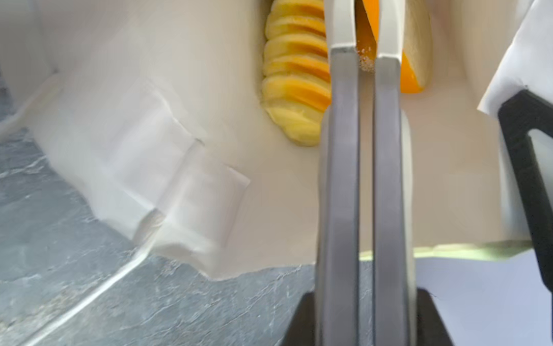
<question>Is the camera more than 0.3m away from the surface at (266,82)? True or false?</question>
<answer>false</answer>
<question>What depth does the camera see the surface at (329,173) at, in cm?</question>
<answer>Its depth is about 8.2cm.</answer>
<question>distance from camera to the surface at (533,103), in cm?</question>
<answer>About 11.9cm.</answer>
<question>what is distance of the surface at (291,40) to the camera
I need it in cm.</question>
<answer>Around 19.7cm.</answer>
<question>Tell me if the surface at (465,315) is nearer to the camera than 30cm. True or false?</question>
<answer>false</answer>
